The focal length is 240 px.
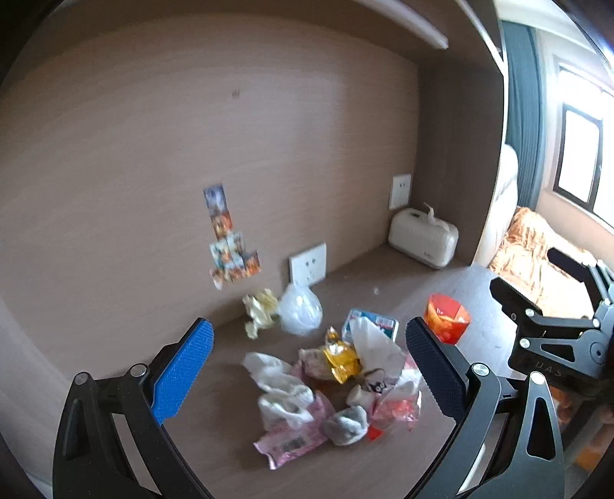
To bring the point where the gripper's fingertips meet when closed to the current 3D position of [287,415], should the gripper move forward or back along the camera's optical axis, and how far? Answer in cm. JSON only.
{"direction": "forward", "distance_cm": 10.6}

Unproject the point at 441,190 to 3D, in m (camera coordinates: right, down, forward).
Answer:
(0.344, -0.170, 0.520)

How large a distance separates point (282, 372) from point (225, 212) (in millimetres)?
236

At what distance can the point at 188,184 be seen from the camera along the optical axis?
0.26m

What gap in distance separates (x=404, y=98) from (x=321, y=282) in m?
0.47

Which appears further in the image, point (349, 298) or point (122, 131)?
point (349, 298)

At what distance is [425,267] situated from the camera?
521 mm

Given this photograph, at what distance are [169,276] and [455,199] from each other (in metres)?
0.62

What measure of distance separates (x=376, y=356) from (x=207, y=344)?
0.26 meters

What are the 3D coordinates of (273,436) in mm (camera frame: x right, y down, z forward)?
(-42, 224, 232)

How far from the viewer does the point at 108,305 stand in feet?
0.81

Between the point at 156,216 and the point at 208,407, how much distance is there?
0.27m

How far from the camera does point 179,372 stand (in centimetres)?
7.2

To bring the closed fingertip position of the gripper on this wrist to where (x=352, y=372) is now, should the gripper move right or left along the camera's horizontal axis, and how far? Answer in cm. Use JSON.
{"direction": "right", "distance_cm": 6.1}

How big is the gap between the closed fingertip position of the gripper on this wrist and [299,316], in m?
0.24

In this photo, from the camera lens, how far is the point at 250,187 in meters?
0.32

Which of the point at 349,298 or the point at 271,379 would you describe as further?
the point at 349,298

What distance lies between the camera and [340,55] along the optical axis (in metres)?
0.29

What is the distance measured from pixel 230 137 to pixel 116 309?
29.4 cm

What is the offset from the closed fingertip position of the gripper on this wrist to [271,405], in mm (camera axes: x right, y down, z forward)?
(-43, 148, 118)

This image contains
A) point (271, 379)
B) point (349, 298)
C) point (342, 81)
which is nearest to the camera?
point (271, 379)

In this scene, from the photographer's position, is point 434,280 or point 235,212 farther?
point 434,280

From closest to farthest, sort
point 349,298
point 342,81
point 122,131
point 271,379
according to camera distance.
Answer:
1. point 122,131
2. point 271,379
3. point 342,81
4. point 349,298

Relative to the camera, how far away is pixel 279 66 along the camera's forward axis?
0.25 m

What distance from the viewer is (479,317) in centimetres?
37.5

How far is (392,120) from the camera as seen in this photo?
42.9cm

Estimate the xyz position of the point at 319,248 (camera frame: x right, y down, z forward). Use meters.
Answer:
(0.025, -0.016, 0.455)
